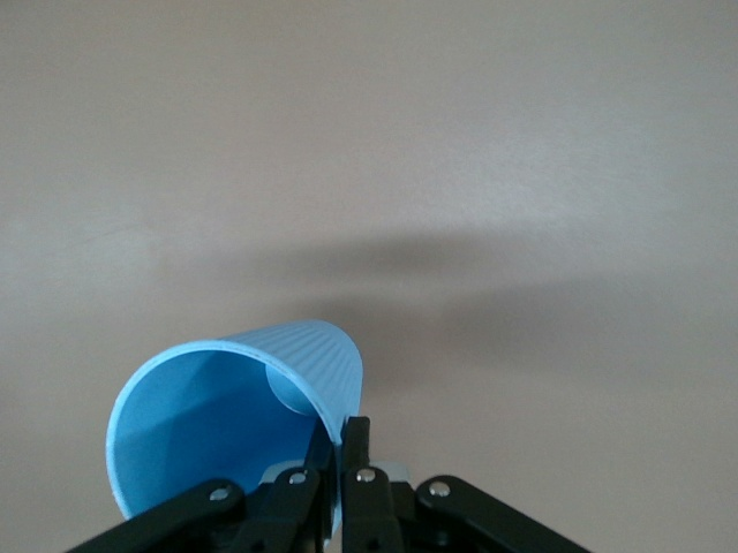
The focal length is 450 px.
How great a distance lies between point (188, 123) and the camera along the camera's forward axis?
369 mm

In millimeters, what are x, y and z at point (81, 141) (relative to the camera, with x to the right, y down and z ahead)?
(-257, -122, 391)

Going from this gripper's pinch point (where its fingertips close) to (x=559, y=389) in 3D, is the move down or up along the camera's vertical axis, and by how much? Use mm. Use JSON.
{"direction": "down", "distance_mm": 24}

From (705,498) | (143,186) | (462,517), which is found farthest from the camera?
(143,186)

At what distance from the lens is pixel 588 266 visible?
1.047ft

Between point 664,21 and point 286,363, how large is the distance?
33.0 centimetres

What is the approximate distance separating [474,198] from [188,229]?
0.239 metres

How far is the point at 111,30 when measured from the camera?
373mm

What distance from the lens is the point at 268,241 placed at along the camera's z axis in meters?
0.367

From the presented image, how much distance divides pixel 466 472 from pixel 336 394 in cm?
24.0

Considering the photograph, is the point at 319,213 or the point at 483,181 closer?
the point at 483,181

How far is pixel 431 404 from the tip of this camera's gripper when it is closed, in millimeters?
204

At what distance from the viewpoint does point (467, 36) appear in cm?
31.7

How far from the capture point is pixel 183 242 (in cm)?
38.2

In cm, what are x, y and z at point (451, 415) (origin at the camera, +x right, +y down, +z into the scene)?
(6.3, 10.9, 35.3)

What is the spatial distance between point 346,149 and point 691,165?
0.791 feet

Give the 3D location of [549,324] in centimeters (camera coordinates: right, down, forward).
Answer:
(13.1, 3.4, 33.0)

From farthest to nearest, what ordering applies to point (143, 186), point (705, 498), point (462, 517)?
1. point (143, 186)
2. point (705, 498)
3. point (462, 517)

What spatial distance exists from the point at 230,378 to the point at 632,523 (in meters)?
0.322

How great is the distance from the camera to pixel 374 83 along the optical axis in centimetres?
33.4

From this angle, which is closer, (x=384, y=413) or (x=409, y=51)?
(x=409, y=51)

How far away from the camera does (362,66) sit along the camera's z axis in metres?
0.334

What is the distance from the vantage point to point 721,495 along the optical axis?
31.9 centimetres

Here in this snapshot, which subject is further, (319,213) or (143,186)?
(143,186)

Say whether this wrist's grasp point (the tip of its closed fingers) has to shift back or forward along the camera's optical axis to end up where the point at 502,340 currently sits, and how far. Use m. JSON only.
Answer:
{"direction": "forward", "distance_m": 0.174}

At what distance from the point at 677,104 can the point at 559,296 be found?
0.149 meters

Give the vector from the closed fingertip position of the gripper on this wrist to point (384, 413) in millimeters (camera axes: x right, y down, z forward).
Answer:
(21, 50, 200)
